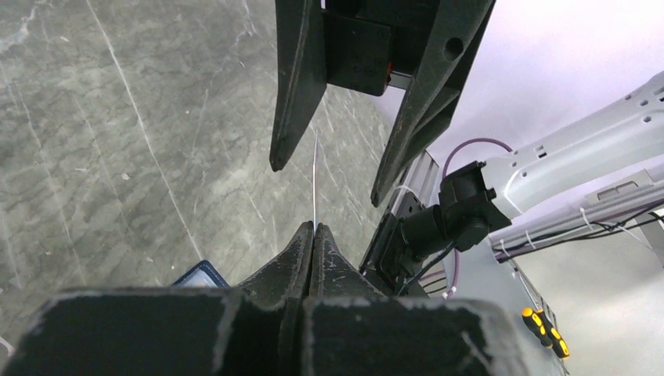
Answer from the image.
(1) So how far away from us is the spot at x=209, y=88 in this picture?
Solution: roughly 36.8 cm
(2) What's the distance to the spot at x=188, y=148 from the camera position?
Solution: roughly 31.3 cm
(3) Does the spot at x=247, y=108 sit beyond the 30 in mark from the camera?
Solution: no
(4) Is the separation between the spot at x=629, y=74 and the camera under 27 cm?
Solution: no
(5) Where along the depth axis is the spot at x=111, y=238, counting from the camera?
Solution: roughly 23.5 cm
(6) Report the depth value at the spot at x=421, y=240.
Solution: roughly 46.1 cm
